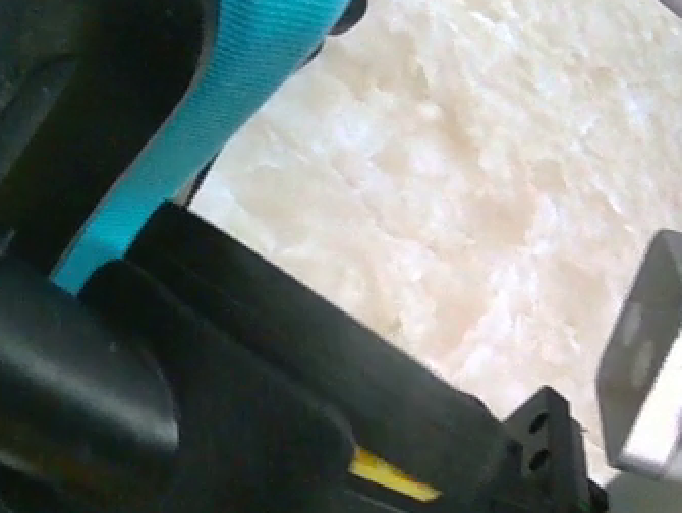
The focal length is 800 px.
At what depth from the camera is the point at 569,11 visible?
57.5cm

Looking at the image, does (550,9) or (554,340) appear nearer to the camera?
(554,340)

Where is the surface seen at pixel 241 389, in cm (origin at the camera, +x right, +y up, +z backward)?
(-1.0, -1.3, -8.0)

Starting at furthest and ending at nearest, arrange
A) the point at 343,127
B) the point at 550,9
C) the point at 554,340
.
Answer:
the point at 550,9 → the point at 554,340 → the point at 343,127

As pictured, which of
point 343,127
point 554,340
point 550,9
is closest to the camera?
point 343,127

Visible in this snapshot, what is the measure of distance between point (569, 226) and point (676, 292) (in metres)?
0.368

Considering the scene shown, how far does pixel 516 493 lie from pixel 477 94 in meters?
0.348

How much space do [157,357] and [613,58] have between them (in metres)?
0.586

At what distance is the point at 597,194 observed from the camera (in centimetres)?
53.6

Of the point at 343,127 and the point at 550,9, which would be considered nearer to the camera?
the point at 343,127

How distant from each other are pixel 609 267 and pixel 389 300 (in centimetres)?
20.2

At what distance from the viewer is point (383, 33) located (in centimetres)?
44.1

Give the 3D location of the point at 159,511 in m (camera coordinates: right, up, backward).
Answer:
(-0.019, -0.026, -0.081)

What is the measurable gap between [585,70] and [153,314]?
1.774 ft

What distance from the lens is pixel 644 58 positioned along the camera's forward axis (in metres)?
0.631

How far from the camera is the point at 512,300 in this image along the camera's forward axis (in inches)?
17.75

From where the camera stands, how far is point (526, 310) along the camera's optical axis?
1.498 ft

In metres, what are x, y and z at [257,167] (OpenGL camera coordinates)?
(-0.037, 0.039, -0.363)

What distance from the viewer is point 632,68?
61.4cm

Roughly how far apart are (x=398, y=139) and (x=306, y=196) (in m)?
0.075

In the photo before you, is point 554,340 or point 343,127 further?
point 554,340

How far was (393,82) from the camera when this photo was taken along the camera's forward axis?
0.437 metres

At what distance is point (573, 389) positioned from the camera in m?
0.464
